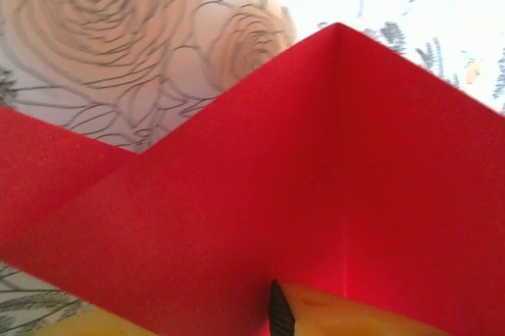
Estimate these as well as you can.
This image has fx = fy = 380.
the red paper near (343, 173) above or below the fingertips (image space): Above.
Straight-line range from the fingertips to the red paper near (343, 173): 0.04m.
